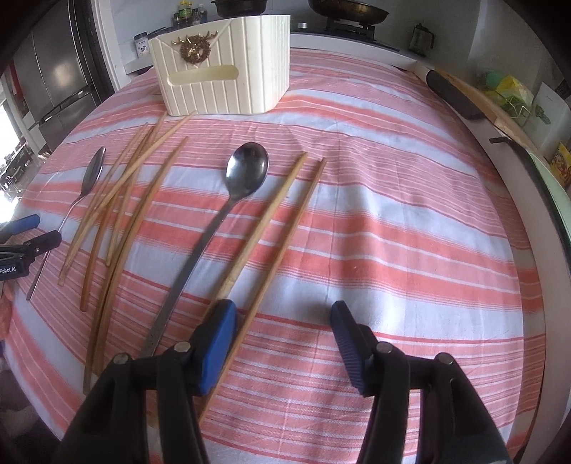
From where the picture was taken, point x=116, y=194 is about 16.2 centimeters away.
How much farther point x=132, y=221 is than point x=362, y=279 from the camera: 2.1 centimeters.
Of point x=104, y=177 and point x=188, y=296, the more remote from the camera is point x=104, y=177.
Of point x=406, y=89 and point x=348, y=132, the one farther from the camera is point x=406, y=89.
A straight line from point x=104, y=177 to point x=116, y=194 would be 5.5 centimeters long.
Point x=348, y=132 and point x=132, y=221 sit about 22.2 centimeters from each other.
